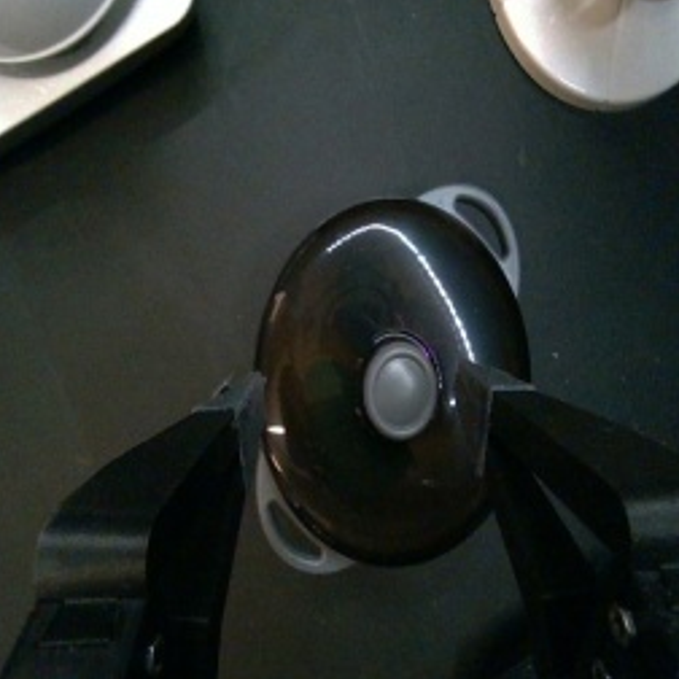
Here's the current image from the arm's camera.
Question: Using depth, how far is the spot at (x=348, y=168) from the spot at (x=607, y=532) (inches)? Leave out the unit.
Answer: 6

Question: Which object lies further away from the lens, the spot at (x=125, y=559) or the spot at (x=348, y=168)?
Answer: spot at (x=348, y=168)

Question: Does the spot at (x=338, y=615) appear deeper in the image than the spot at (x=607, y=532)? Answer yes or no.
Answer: Yes.

